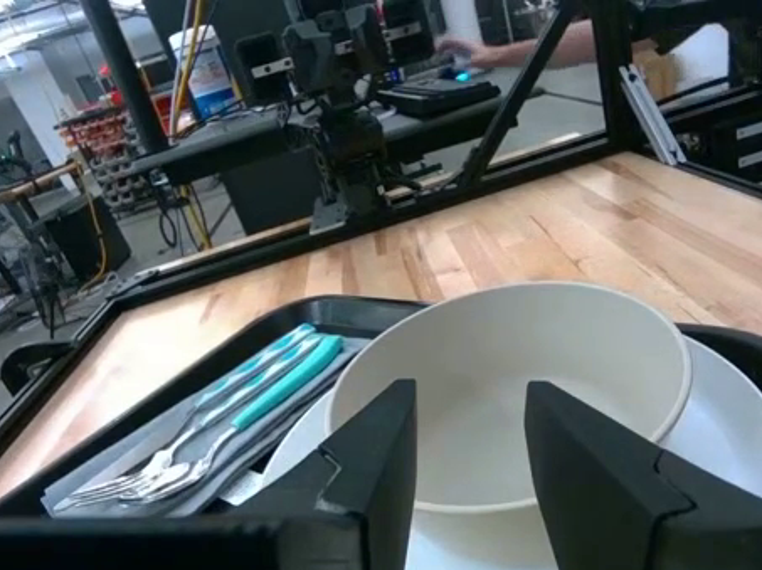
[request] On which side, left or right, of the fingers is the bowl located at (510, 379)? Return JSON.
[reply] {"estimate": "right"}
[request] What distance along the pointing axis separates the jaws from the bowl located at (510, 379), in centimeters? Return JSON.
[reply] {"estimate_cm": 20.6}
